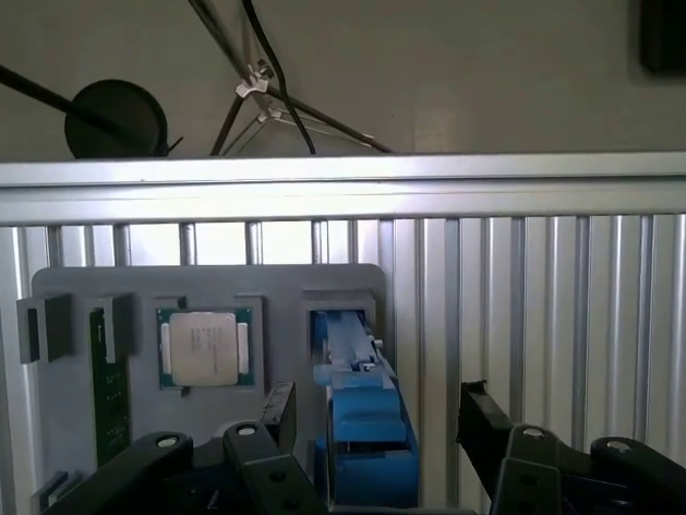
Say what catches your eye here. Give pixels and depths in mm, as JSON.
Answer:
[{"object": "memory stick", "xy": [105, 392], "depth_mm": 238}, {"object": "disk", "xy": [361, 426], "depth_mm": 111}, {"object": "square silver chip", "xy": [203, 348], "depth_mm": 245}]

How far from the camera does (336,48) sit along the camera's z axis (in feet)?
3.608

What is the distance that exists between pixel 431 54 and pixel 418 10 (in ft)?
0.394

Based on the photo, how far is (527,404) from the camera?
0.900ft

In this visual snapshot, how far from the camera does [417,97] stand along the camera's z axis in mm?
1101

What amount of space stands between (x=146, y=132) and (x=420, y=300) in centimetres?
95.3

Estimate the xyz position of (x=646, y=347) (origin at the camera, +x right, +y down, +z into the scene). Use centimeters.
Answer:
(19.7, 5.8, 27.8)

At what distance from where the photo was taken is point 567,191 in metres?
0.278

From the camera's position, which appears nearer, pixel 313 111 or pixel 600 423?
pixel 600 423

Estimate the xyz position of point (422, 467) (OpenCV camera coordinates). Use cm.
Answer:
(5.1, 13.5, 27.5)

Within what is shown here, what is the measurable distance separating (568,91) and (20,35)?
4.569 ft

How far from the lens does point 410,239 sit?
0.891 ft

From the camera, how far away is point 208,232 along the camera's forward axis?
10.46 inches

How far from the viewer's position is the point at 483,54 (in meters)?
1.110

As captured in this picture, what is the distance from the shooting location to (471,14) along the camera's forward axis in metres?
1.114

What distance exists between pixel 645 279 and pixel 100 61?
1240 millimetres

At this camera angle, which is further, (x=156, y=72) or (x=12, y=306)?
(x=156, y=72)

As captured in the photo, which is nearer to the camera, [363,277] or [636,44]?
[363,277]
